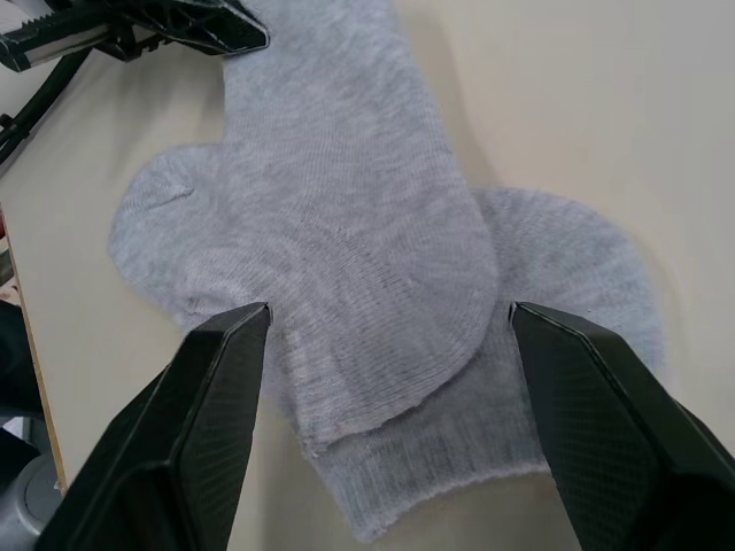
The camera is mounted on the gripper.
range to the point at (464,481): 3.7 inches
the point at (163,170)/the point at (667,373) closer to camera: the point at (667,373)
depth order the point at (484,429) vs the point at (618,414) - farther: the point at (484,429)
